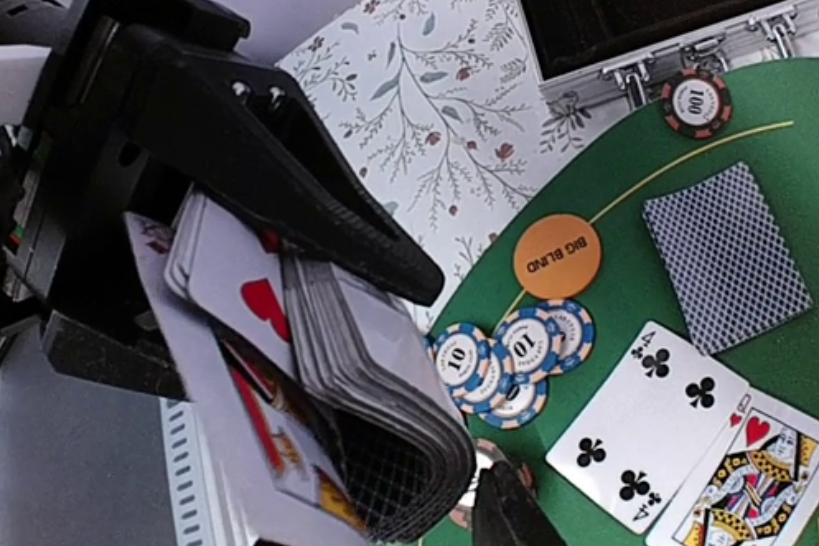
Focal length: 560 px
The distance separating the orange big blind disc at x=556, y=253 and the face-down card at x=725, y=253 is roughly 3.6 in.
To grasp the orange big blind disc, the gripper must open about 1.9 in.
